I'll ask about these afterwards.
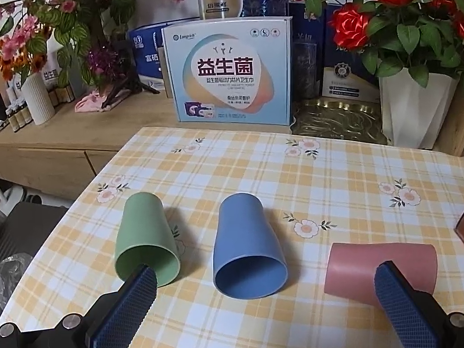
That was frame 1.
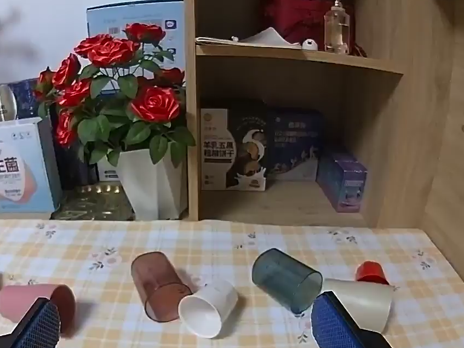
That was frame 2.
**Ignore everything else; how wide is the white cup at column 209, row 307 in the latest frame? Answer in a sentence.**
The span of the white cup at column 209, row 307 in the latest frame from edge to edge is 2.3 inches.

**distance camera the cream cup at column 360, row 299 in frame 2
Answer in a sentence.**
The camera sees the cream cup at column 360, row 299 in frame 2 at a depth of 16.1 inches.

